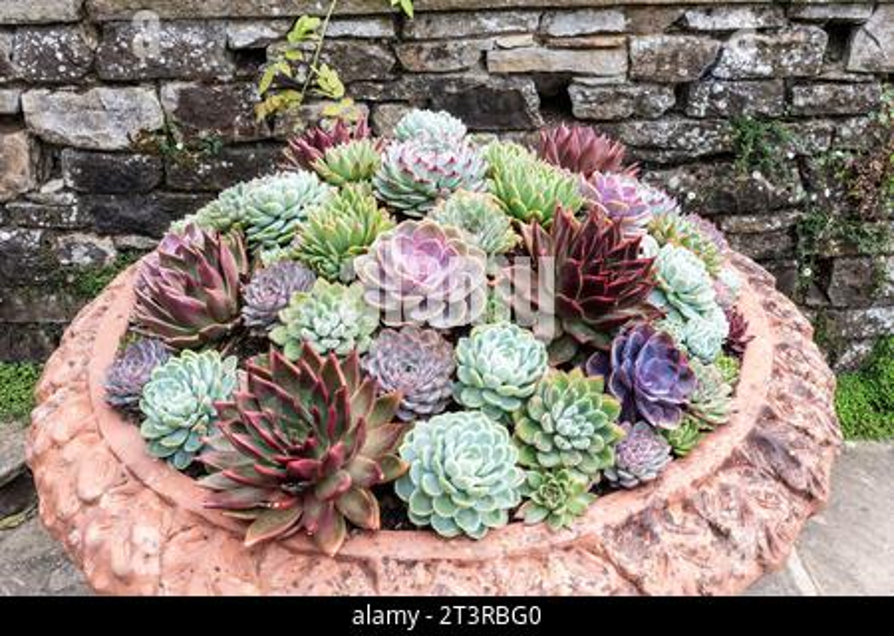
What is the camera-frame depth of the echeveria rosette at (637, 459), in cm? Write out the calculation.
Edges: (645, 422), (615, 487)
True span parallel to the image plane ~ 9.2 cm
Span in the image = sqrt((645 - 615)**2 + (487 - 422)**2) = 72 px
Focal length ~ 880 px
Depth = focal length * true span / span in the image = 880 * 9.2 / 72 = 112.4 cm
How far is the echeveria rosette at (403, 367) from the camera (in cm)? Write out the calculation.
Edges: (409, 326), (409, 421)
True span parallel to the image plane ~ 12.6 cm
Span in the image = 421 - 326 = 95 px
Depth = focal length * true span / span in the image = 880 * 12.6 / 95 = 116.7 cm
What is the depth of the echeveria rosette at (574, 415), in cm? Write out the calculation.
Edges: (513, 430), (623, 430)
True span parallel to the image plane ~ 14.0 cm
Span in the image = 623 - 513 = 110 px
Depth = focal length * true span / span in the image = 880 * 14.0 / 110 = 112.0 cm
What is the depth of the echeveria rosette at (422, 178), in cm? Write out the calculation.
Edges: (372, 178), (484, 178)
True span parallel to the image plane ~ 18.1 cm
Span in the image = 484 - 372 = 112 px
Depth = focal length * true span / span in the image = 880 * 18.1 / 112 = 142.2 cm
